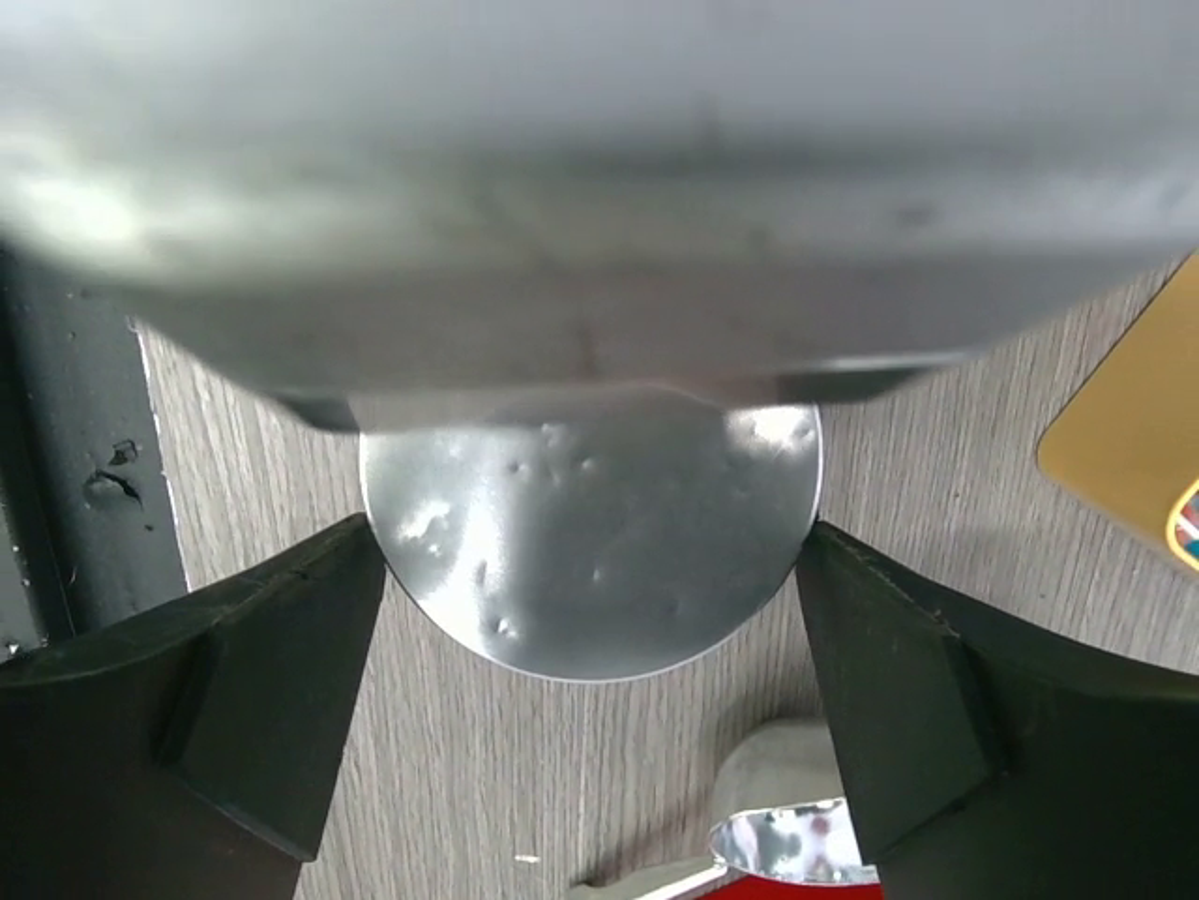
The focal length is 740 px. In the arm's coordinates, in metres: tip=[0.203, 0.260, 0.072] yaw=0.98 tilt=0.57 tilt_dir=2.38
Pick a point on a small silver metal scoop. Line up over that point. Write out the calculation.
Small silver metal scoop: pixel (596, 544)
Going straight down, the gripper lands at: (588, 537)
Gap right in the image ~ 0.001 m
Gap up in the image ~ 0.006 m
Image right, in the arm's axes = (cos(yaw), sin(yaw)) = (cos(0.98), sin(0.98)) = (0.557, 0.830)
Image up, in the arm's axes = (-sin(yaw), cos(yaw)) = (-0.830, 0.557)
Move = gap right * image right + gap up * image up = 0.001 * (0.557, 0.830) + 0.006 * (-0.830, 0.557) = (-0.004, 0.004) m
Target = tip + move = (0.203, 0.260) + (-0.004, 0.004) = (0.199, 0.264) m
Distance to move = sqrt((-0.004)**2 + 0.004**2) = 0.006 m
Lined up before the move (within 0.02 m)? 0.006 < 0.02, so yes
